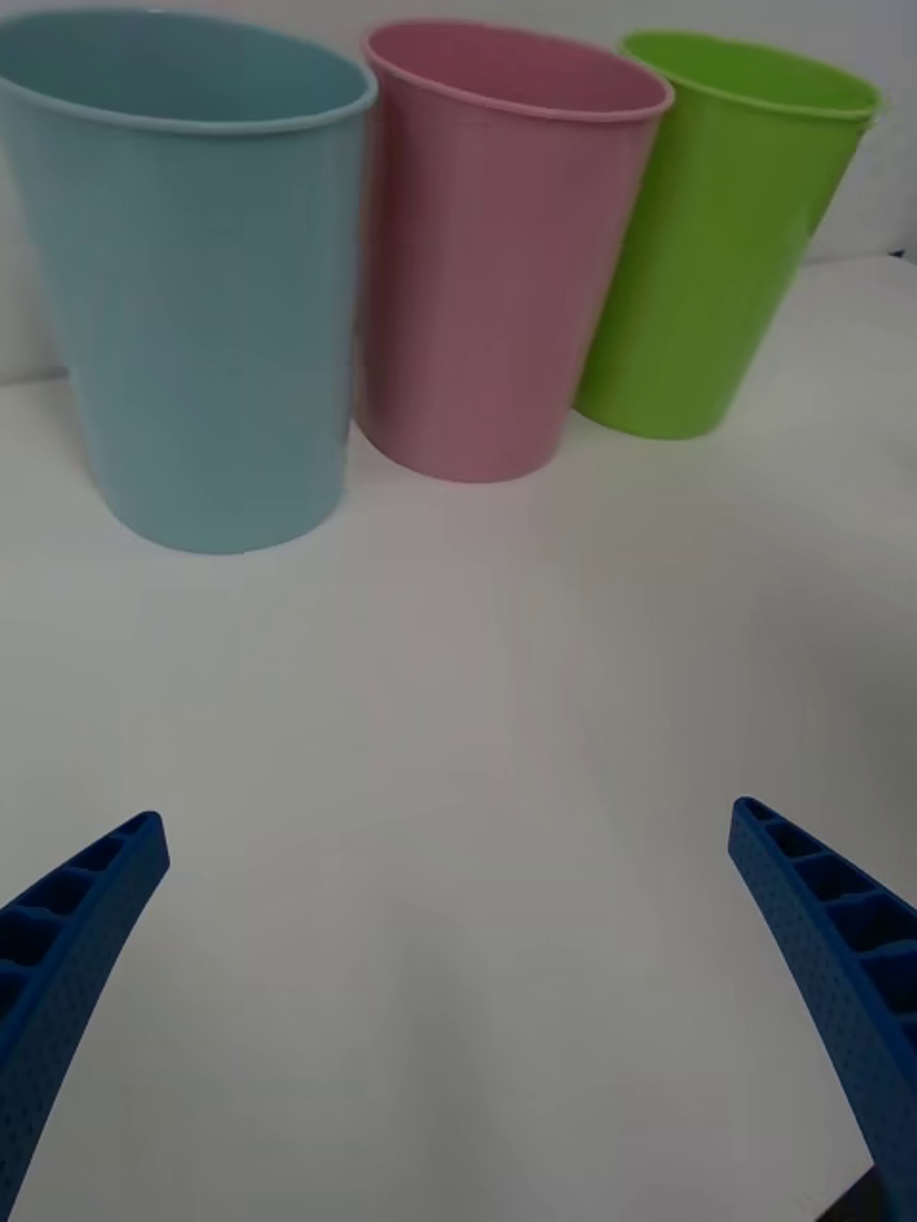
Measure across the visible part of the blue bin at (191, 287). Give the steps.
Real size ≈ 26.3 cm
Edges: (150, 539), (191, 13)
Size in the image = √((191 - 150)² + (539 - 13)²) = 528 px
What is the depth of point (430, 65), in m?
0.43
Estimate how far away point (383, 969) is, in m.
0.29
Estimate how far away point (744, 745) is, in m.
0.39
